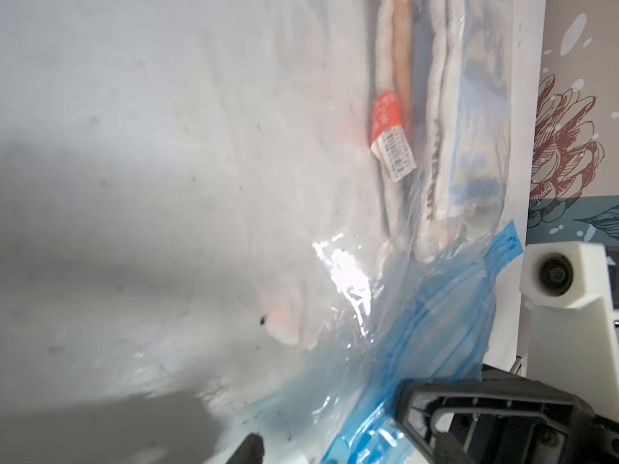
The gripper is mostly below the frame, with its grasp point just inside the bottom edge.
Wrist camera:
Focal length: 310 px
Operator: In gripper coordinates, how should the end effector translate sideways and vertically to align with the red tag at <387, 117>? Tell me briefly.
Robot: You'd move 1.9 cm to the right and 8.1 cm up.
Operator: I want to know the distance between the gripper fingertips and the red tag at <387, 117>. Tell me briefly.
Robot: Around 12.5 cm, I'd say.
